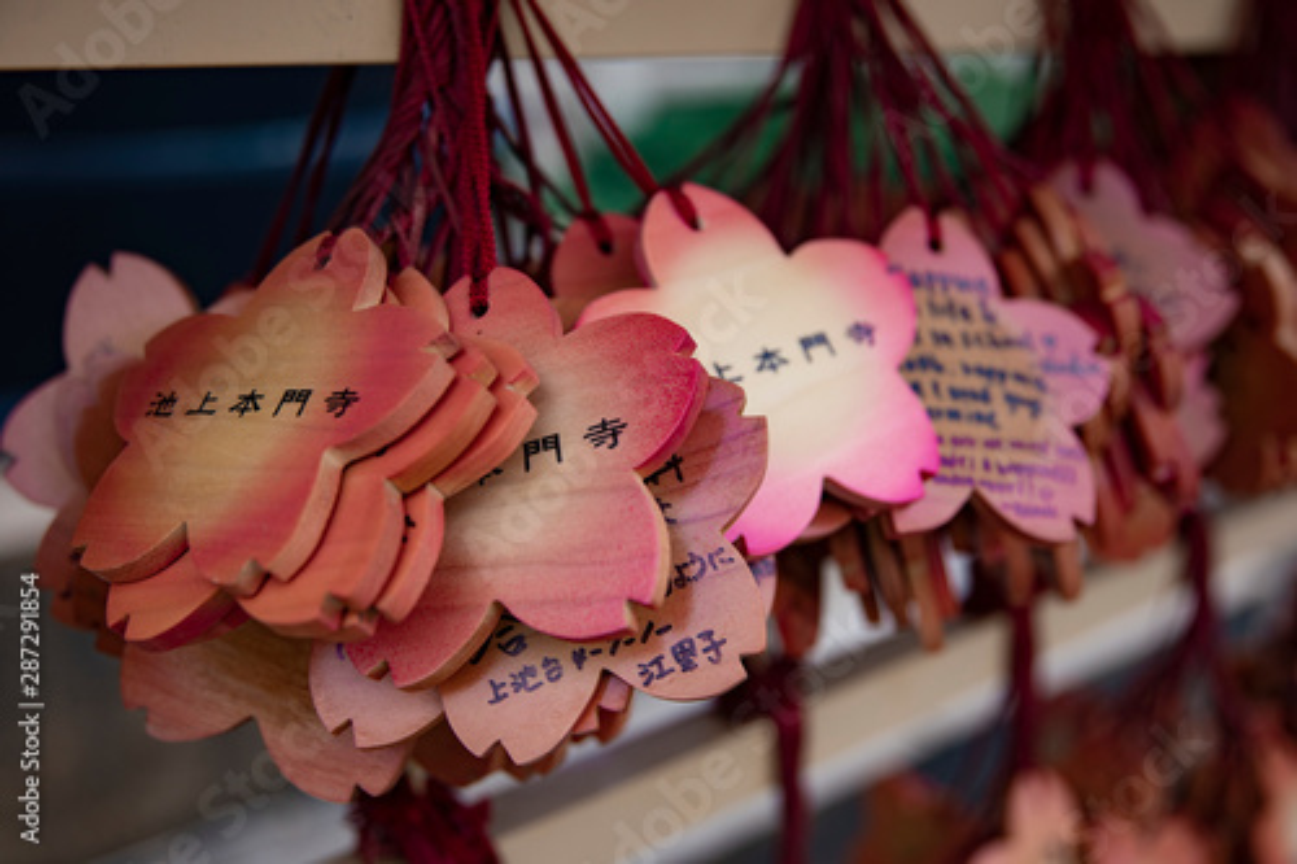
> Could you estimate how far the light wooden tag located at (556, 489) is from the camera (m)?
0.34m
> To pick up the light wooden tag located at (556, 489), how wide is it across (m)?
0.08m
